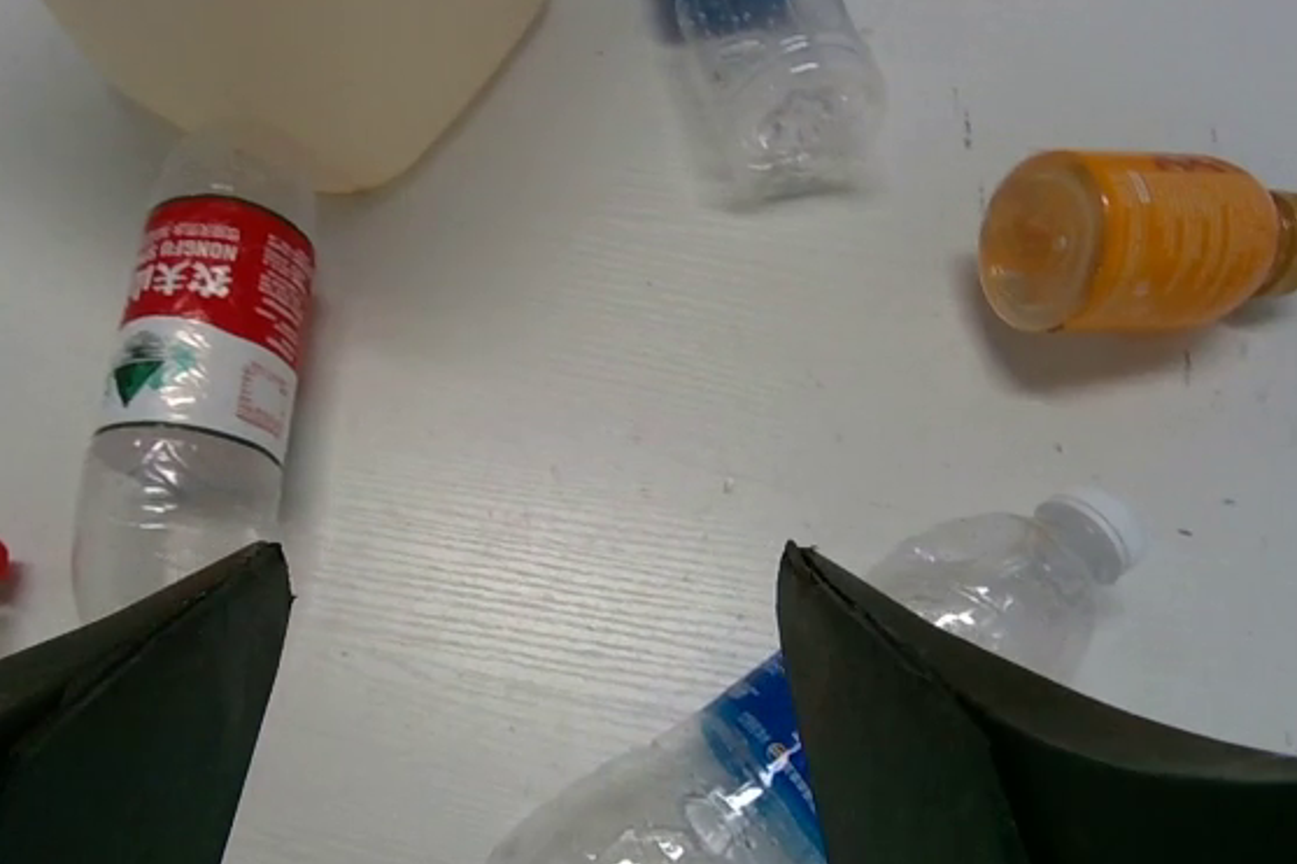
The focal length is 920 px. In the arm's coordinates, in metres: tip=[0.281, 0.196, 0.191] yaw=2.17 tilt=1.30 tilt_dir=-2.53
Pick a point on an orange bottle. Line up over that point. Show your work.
Orange bottle: pixel (1097, 238)
Going straight down, the gripper lands at: (576, 722)
Error right in the picture ≈ 0.172 m
Error up in the picture ≈ 0.143 m
Picture right, in the arm's axes = (cos(yaw), sin(yaw)) = (cos(2.17), sin(2.17)) = (-0.564, 0.826)
Picture up, in the arm's axes = (-sin(yaw), cos(yaw)) = (-0.826, -0.564)
Move = error right × picture right + error up × picture up = 0.172 × (-0.564, 0.826) + 0.143 × (-0.826, -0.564) = (-0.215, 0.061) m
New position = tip + move = (0.281, 0.196) + (-0.215, 0.061) = (0.066, 0.257) m
Length of the move = √((-0.215)² + 0.061²) = 0.223 m
Lined up to begin with (within 0.02 m)? 0.223 ≥ 0.02, so no
